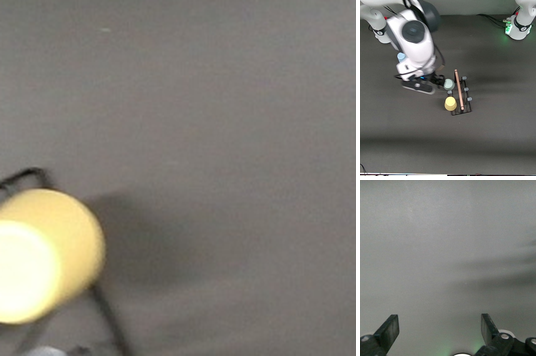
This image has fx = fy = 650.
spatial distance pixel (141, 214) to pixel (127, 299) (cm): 6.8
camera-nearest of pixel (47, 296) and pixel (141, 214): pixel (47, 296)
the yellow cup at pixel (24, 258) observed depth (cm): 34.4
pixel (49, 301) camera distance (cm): 34.7
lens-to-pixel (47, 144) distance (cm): 49.7
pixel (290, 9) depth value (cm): 49.0
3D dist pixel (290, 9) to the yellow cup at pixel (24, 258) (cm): 27.8
